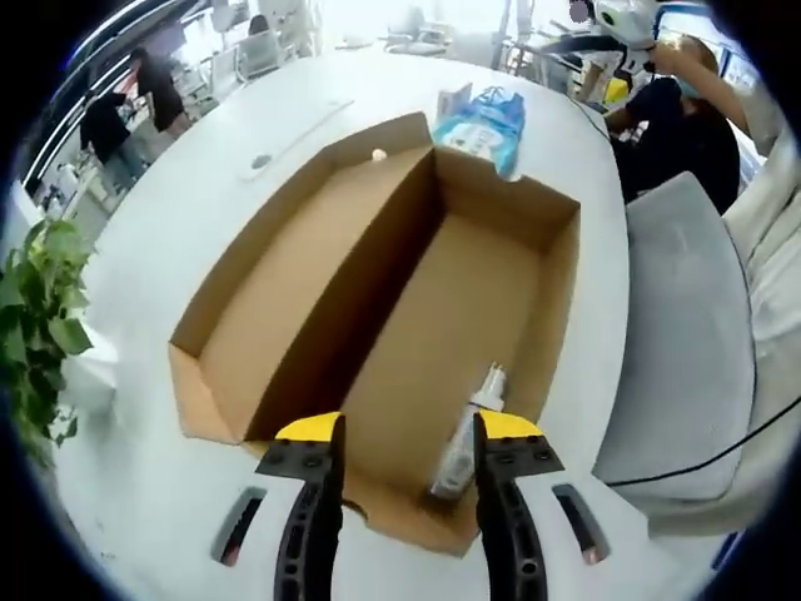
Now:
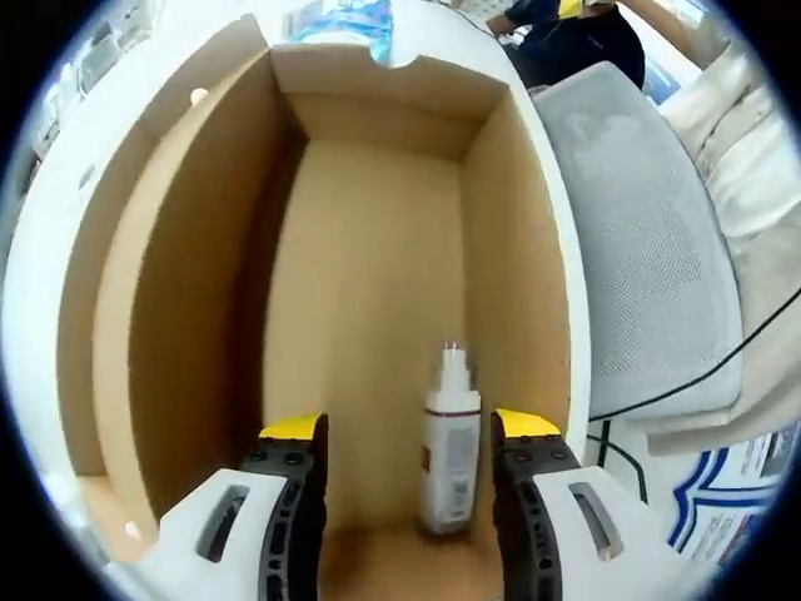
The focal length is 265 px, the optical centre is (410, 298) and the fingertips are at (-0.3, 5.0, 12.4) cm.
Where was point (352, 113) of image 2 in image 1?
[478, 203]
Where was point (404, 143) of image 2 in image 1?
[509, 230]
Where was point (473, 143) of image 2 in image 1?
[553, 243]
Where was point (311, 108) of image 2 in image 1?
[452, 191]
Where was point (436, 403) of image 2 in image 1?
[474, 398]
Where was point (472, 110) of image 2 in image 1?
[553, 220]
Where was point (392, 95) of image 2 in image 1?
[504, 197]
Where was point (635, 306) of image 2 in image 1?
[662, 394]
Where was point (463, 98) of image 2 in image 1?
[548, 211]
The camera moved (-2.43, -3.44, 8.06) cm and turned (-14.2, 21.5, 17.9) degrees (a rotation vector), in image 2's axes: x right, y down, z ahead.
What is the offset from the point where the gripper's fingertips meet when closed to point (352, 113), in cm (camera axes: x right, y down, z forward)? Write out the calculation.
Same point in image 1: (478, 203)
Lens distortion: too large to triangulate
Depth by eye ≈ 15.0 cm
Right of the camera ≈ -4.1 cm
Down from the camera ≈ -13.0 cm
Offset = (right, down, depth) - fingertips = (-4.1, -13.0, 15.0) - (-0.3, 5.0, 12.4) = (-3.8, -18.0, 2.6) cm
If I closed now, would that point be between the fingertips? no
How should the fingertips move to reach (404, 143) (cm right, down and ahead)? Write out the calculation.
Same point in image 1: (509, 230)
Lens distortion: too large to triangulate
Depth by eye ≈ 18.2 cm
Right of the camera ≈ -0.4 cm
Down from the camera ≈ -12.1 cm
Offset = (right, down, depth) - fingertips = (-0.4, -12.1, 18.2) - (-0.3, 5.0, 12.4) = (-0.1, -17.1, 5.8) cm
If I closed now, would that point be between the fingertips? no
